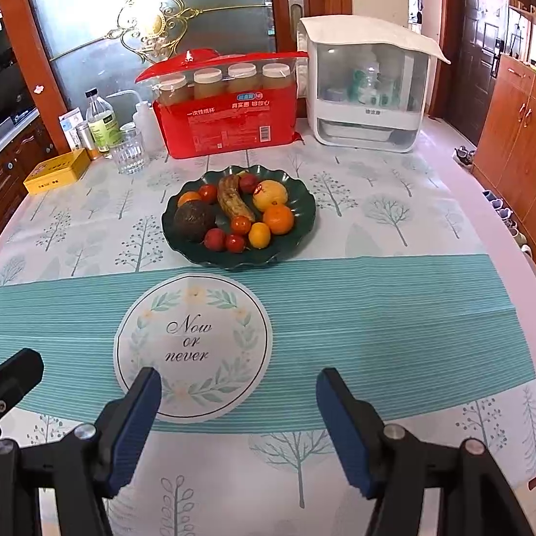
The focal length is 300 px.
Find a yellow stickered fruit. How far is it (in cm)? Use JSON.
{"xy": [271, 193], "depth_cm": 42.6}
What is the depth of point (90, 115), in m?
0.582
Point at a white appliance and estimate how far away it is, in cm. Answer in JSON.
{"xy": [368, 68], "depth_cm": 42.1}
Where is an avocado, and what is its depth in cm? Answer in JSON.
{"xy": [195, 217], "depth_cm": 40.6}
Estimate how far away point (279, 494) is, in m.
0.249
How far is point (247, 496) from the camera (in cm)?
25.1
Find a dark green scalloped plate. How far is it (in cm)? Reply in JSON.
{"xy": [300, 202], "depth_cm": 45.2}
